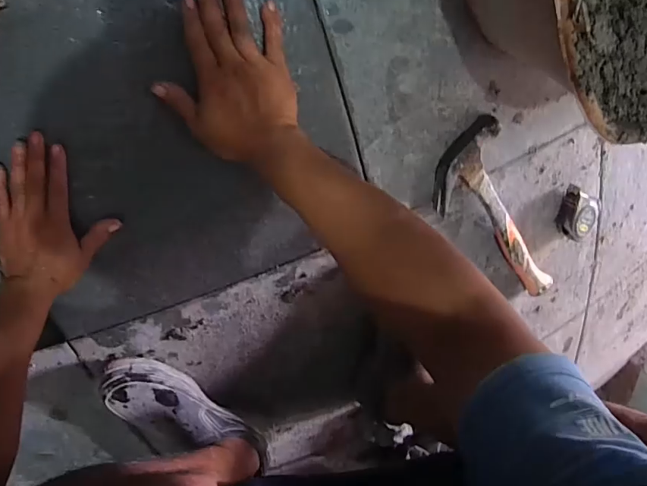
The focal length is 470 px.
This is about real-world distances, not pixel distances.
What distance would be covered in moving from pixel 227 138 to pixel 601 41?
328 millimetres

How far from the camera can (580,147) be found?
0.616 m

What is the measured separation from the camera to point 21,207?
0.385m

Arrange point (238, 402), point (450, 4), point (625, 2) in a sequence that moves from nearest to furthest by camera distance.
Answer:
point (625, 2) < point (450, 4) < point (238, 402)

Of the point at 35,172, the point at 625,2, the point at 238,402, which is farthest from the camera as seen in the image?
the point at 238,402

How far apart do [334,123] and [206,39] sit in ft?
0.527

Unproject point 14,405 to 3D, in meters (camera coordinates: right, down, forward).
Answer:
(-0.284, 0.170, 0.359)

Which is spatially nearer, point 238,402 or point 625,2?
point 625,2

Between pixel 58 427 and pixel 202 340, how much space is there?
27.8 centimetres

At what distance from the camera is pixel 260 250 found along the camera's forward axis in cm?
51.9

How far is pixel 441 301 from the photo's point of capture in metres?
0.336

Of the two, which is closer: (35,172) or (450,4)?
(35,172)

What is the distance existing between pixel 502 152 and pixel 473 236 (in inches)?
4.65

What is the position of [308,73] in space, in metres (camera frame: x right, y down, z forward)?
(-0.012, -0.165, 0.436)

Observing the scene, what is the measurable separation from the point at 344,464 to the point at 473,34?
0.729 metres

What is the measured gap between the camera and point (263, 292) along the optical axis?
547 mm

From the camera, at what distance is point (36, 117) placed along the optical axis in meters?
0.382

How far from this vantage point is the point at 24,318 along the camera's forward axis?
0.389 metres

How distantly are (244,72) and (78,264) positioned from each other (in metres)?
0.256

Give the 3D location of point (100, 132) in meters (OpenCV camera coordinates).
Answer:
(-0.212, -0.103, 0.400)

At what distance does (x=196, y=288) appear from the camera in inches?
20.41

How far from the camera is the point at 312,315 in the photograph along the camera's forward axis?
58.2cm
